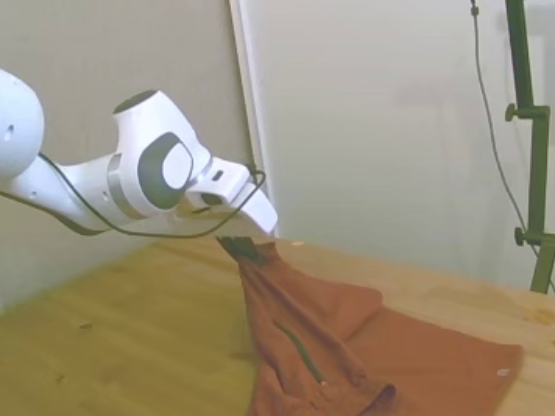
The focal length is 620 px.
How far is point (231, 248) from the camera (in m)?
0.978
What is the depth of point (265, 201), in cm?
88.8
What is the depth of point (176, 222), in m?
0.986
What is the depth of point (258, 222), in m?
0.873
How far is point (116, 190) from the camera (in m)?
0.771
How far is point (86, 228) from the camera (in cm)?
81.6
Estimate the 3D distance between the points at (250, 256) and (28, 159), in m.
0.435
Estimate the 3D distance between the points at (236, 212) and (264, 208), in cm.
4.2
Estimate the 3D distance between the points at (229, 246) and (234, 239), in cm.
2.9
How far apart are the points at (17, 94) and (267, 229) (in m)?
0.404
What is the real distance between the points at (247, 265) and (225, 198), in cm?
18.5
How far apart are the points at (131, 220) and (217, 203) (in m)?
0.121
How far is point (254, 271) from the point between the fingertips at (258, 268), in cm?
1.3
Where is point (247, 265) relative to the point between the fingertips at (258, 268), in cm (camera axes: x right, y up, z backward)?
-1.7, 0.8, 1.4
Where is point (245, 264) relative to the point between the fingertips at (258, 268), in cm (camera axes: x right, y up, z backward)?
-1.9, 1.0, 1.5
